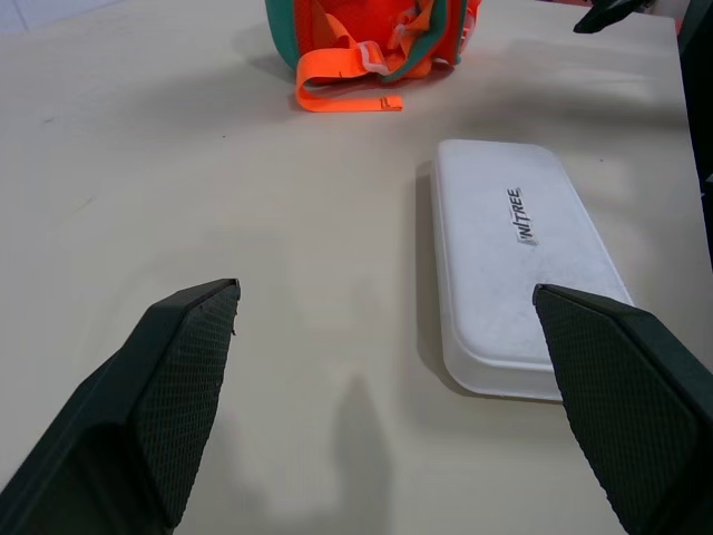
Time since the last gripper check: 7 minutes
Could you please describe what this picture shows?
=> Two dark gripper fingers reach over a pale tabletop that holds a white case with rounded corners, with an orange and green fabric item with straps further back.
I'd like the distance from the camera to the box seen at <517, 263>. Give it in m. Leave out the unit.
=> 0.206
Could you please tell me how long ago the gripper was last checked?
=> 7 minutes ago.
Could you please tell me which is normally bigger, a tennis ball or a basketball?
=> A basketball is normally bigger than a tennis ball.
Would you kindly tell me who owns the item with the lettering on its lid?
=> I'm sorry, but I can't tell who owns it from a photo.
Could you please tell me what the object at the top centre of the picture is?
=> It looks like a bright orange and green fabric item with straps, possibly a bag.
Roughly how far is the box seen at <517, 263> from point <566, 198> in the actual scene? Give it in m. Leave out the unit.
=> 0.068
